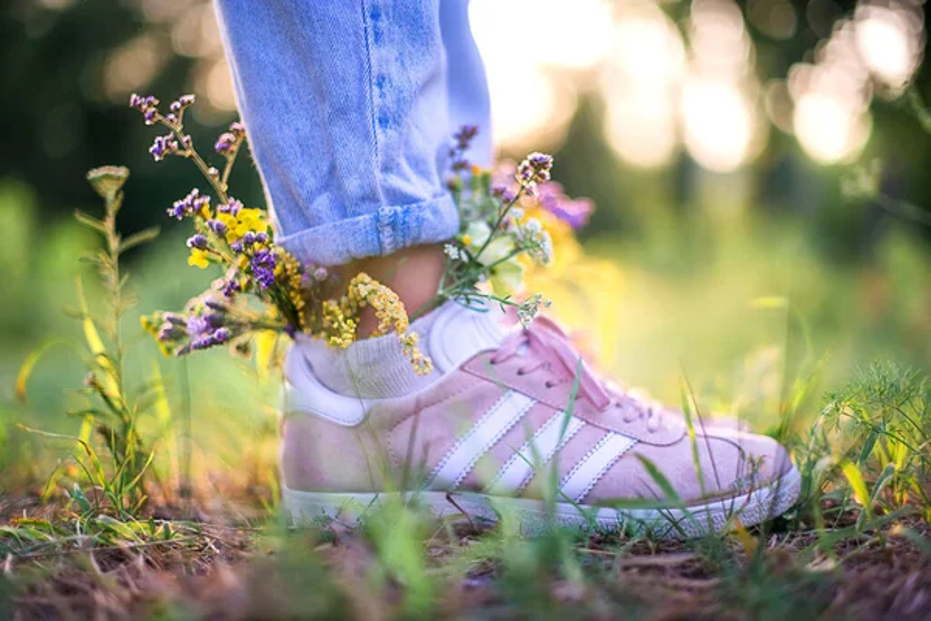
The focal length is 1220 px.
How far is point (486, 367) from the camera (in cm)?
64.8
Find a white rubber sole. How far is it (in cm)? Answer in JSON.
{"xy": [562, 509], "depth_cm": 62.3}
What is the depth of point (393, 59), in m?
0.616
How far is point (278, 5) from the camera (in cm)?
61.9
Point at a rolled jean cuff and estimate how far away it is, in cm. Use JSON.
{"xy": [376, 233], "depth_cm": 62.0}
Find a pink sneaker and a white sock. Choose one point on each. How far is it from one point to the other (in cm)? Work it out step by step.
Pink sneaker: at (523, 443), depth ≈ 63.6 cm
White sock: at (390, 359), depth ≈ 63.4 cm
Gap in the image plane ≈ 8.2 cm
Depth gap = 63.6 - 63.4 = 0.2 cm
Distance = √(gap in the image plane² + depth gap²) = √(8.2² + 0.2²) = 8.2 cm
